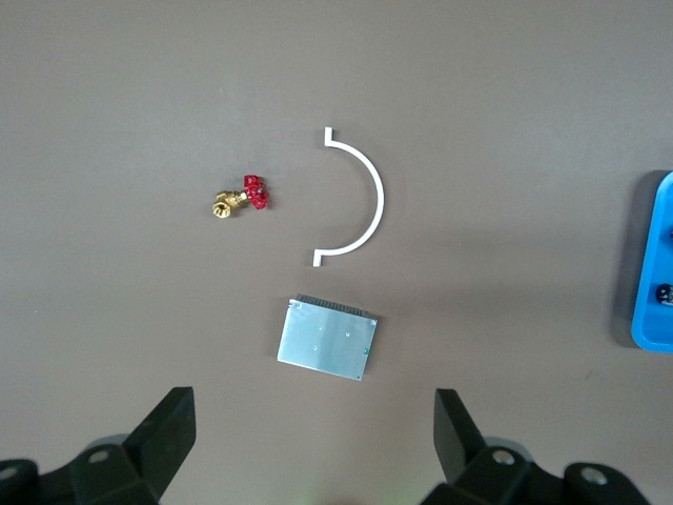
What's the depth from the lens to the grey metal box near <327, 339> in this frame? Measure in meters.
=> 0.598 meters
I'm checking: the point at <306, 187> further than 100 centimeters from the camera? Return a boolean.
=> false
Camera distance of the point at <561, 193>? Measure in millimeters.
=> 584 millimeters
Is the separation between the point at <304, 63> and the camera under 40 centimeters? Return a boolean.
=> false
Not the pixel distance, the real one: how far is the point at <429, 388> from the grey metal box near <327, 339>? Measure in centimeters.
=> 18.7 centimeters
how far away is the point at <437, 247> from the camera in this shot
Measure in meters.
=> 0.605 meters
